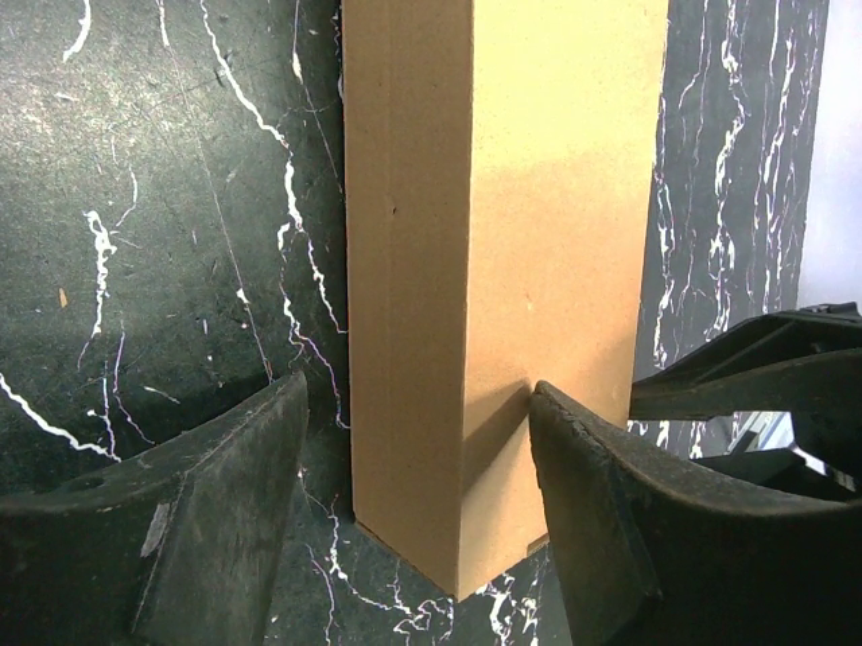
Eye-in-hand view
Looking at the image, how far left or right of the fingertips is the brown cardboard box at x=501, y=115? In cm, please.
Right: 2.0 cm.

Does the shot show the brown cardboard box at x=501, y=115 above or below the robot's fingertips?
Above.

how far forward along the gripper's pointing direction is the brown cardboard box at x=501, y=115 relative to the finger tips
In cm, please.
3.4 cm.

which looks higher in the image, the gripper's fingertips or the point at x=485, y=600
The gripper's fingertips.

